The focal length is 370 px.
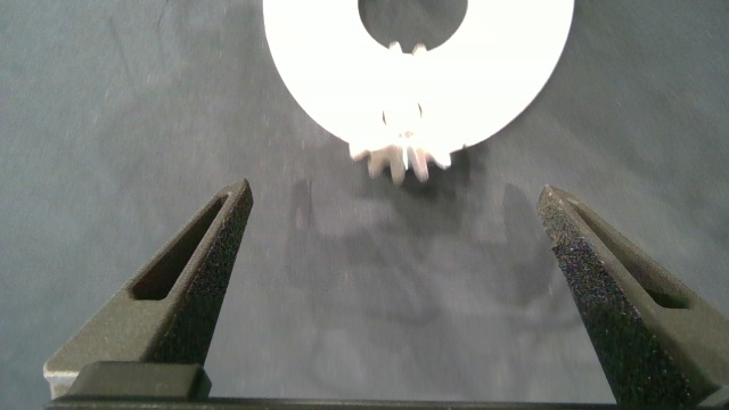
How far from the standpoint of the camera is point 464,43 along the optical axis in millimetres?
167

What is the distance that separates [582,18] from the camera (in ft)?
0.550

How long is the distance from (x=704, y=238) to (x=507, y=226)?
9.3 centimetres

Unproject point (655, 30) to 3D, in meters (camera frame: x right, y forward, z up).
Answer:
(0.132, 0.166, 0.079)

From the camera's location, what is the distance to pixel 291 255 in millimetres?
192

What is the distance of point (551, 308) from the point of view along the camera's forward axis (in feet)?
0.610

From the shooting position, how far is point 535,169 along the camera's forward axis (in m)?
0.178

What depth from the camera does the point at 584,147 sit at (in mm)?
175

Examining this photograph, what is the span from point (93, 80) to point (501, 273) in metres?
0.231

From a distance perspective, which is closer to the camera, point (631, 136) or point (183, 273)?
point (183, 273)

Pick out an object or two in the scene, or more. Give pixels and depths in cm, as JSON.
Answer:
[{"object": "larger gear", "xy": [401, 154], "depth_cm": 14.6}, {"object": "plate", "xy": [319, 68], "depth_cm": 17.3}]

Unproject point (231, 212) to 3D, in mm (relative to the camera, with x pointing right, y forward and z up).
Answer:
(-38, 107, -2)

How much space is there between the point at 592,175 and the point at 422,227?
85mm

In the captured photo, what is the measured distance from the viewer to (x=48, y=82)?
0.190 metres

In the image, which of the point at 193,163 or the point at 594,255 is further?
the point at 193,163

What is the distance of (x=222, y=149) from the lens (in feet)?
0.617

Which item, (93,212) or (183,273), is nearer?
(183,273)

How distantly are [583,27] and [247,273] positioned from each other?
0.664ft
